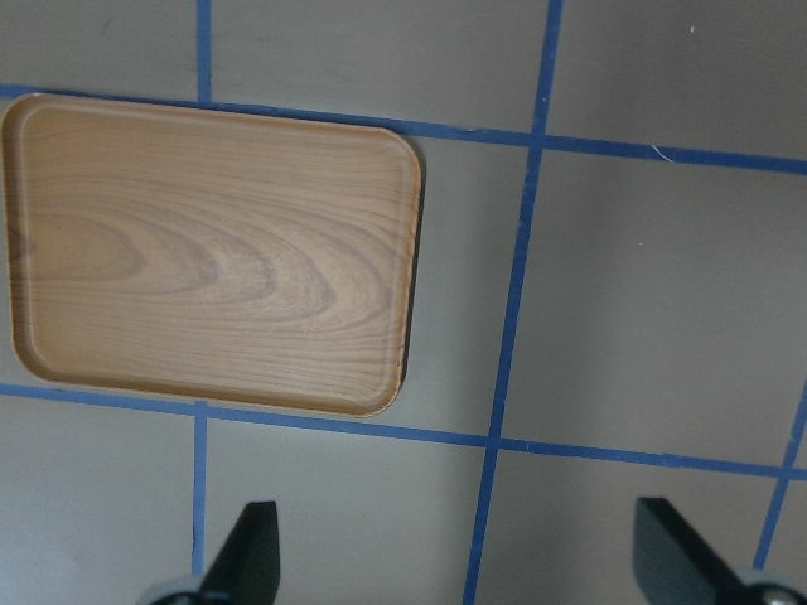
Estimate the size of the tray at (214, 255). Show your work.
Physical span ≈ 31.4 cm
Edges: (8, 233), (412, 276)
Apparent span = sqrt((412 - 8)^2 + (276 - 233)^2) = 406 px
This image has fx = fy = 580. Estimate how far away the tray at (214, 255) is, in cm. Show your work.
Distance = focal length * physical span / apparent span = 580 * 31.4 / 406 = 44.9 cm
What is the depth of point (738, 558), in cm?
50.3
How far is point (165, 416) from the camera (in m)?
0.49
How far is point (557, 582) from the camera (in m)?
0.52
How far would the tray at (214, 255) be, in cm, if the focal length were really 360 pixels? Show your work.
Distance = focal length * physical span / apparent span = 360 * 31.4 / 406 = 27.8 cm
